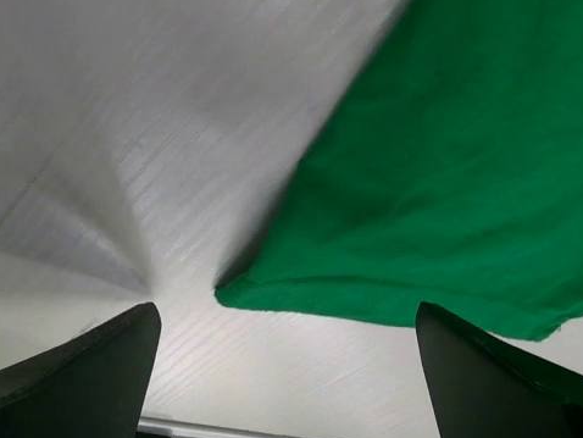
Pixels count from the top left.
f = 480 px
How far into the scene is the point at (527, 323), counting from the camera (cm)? Approx. 21.1 cm
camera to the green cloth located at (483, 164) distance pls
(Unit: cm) Approx. 13.4 cm
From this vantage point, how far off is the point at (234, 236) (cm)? Approx. 13.7 cm
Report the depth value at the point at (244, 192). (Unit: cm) Approx. 12.5 cm
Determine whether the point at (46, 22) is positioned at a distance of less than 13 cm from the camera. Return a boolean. True
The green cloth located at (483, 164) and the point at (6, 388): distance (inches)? Approx. 4.9 in
